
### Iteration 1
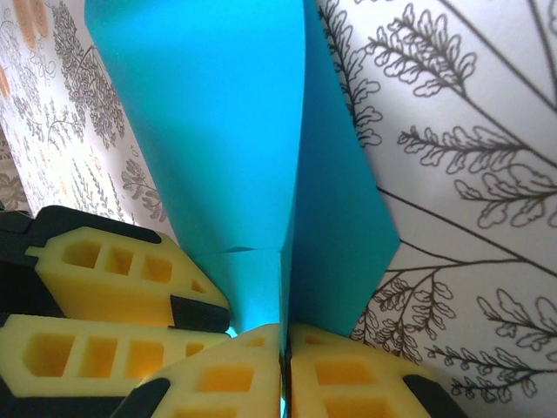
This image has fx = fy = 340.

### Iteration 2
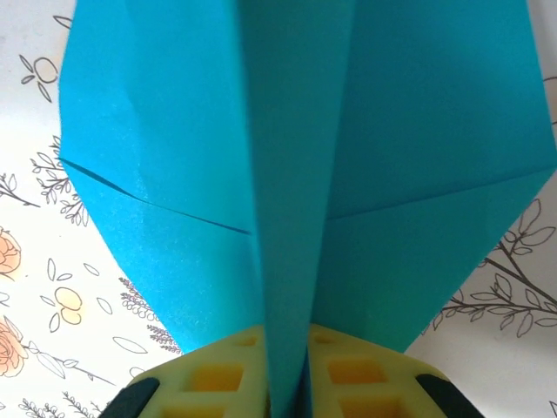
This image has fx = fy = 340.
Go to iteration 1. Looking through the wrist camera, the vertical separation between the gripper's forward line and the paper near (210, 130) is 5.2 centimeters up.
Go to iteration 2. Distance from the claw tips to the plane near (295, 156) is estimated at 5.0 centimeters.
